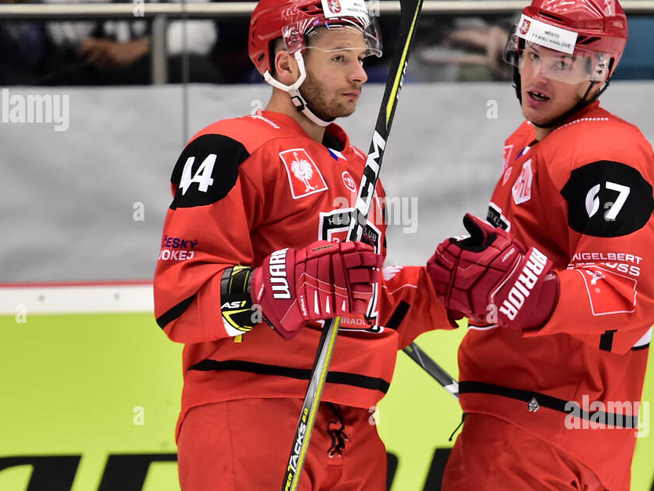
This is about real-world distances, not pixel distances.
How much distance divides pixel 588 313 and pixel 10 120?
3218 millimetres

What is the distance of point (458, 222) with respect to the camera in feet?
23.7

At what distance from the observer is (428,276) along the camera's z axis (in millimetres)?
5203

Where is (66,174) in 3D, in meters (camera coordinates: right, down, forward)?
(-0.83, -0.23, 7.22)

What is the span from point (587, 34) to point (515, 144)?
1.68 feet

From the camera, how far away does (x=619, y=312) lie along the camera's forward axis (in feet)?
14.6

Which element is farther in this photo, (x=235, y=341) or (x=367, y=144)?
(x=367, y=144)

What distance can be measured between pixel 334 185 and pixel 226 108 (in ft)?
8.03

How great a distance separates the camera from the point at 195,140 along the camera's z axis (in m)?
4.74

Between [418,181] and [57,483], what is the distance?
150 cm

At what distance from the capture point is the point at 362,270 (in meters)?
4.30

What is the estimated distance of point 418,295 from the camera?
5317mm

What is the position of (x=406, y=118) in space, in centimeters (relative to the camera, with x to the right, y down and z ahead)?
(26, -41, 730)

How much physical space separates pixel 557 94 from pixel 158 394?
2.50 meters

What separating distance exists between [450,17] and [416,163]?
1.65 ft

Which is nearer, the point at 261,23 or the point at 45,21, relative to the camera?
the point at 261,23

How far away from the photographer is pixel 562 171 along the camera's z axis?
4.71m

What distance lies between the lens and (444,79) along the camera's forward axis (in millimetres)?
7358

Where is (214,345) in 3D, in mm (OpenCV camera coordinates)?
(-237, 210, 4756)

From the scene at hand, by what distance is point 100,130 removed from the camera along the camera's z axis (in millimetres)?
7237

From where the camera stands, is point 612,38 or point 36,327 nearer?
point 612,38
